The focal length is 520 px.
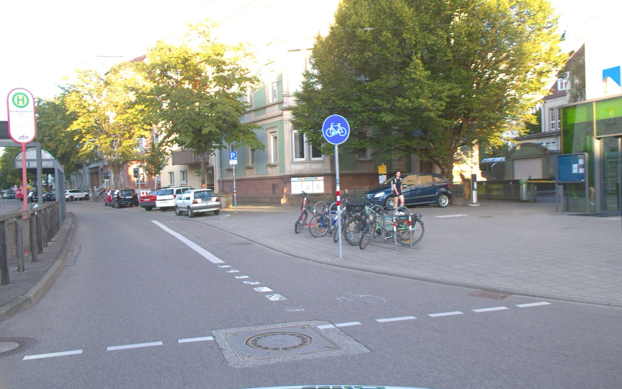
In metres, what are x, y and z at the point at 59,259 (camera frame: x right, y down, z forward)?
(-5.61, 1.43, 11.44)

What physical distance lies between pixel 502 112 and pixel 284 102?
12655 millimetres

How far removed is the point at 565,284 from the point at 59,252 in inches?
445

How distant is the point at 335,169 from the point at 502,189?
10.00 metres

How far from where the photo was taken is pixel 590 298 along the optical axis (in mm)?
7158

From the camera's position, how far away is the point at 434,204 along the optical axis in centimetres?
2664

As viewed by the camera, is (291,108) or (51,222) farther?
(291,108)

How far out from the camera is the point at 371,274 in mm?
9607

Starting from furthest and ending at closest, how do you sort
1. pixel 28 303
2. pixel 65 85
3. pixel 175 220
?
pixel 65 85 → pixel 175 220 → pixel 28 303

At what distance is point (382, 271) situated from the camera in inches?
379

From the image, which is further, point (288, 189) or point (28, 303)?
point (288, 189)

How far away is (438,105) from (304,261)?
13.4m

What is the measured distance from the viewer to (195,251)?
1361 centimetres

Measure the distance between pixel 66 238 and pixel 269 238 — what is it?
21.4 ft

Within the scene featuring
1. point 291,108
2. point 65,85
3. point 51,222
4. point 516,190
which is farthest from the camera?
point 65,85

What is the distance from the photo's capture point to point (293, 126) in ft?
105

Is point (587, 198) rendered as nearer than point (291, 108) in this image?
Yes

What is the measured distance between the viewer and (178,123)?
115 feet

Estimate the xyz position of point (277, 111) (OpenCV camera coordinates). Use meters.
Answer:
(-2.54, -5.02, 34.73)

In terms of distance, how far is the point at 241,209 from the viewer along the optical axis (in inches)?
1251

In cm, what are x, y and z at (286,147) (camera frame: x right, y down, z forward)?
(-184, -258, 3214)

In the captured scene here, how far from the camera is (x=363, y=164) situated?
3438cm

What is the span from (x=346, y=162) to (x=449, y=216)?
14462 mm
